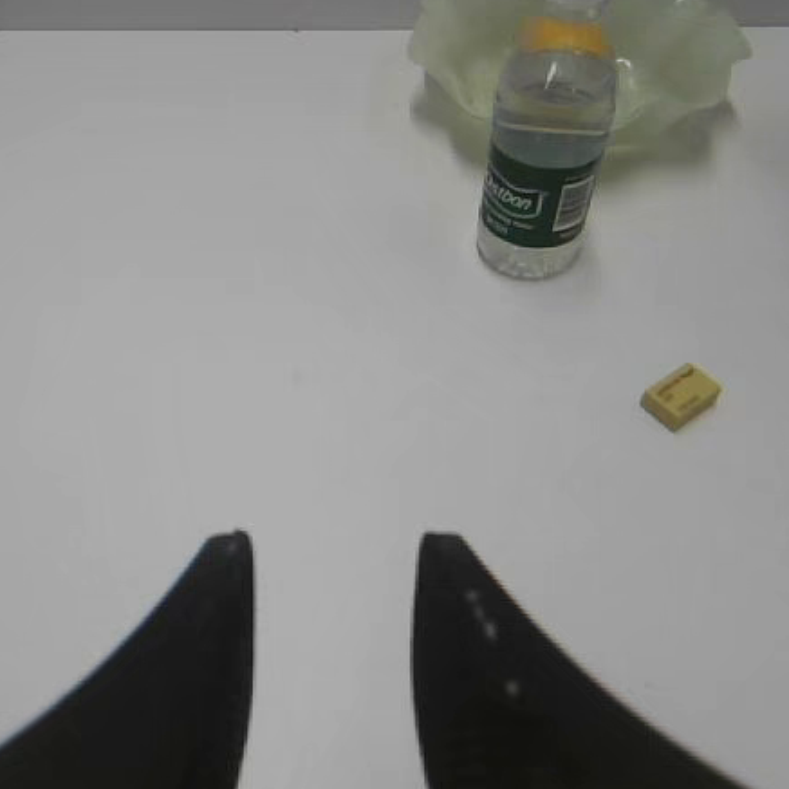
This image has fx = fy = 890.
Query: Going left to right through the image, is the yellow eraser the first of the yellow eraser and the bottle near column 555, row 103 you would count?
Result: No
Query: The bottle near column 555, row 103 would end up on which side, right or left, if the picture were turned through 180°?
Result: Left
Query: Which of the image's two halves, left or right, should you print if you want the yellow eraser in the print?
Result: Right
Query: For a loop over y counting down from height-1 in top-left-origin pixel coordinates, which is reached first, the yellow eraser or the bottle near column 555, row 103?
Result: The yellow eraser
